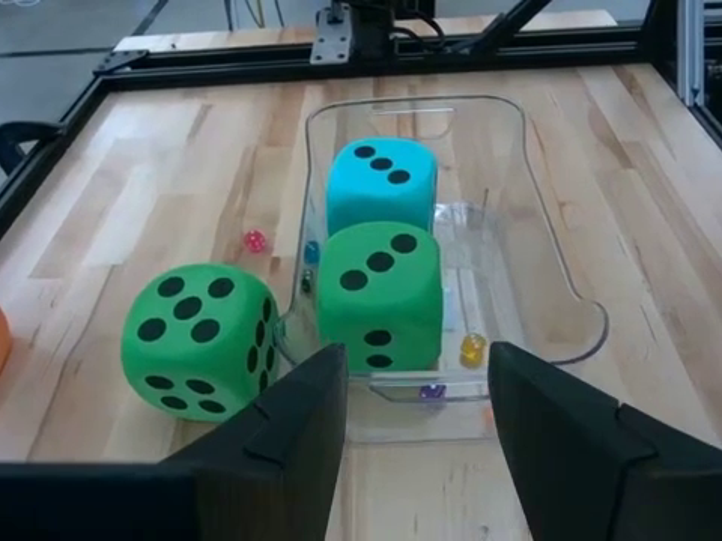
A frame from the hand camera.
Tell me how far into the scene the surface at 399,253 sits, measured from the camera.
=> 30.7 cm, roughly.
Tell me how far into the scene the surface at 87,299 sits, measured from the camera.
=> 41.7 cm, roughly.
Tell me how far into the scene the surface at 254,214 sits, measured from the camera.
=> 47.5 cm, roughly.
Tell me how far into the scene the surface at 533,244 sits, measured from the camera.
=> 41.9 cm, roughly.
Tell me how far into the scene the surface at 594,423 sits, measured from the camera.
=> 6.7 cm, roughly.
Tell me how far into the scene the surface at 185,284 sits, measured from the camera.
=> 31.2 cm, roughly.
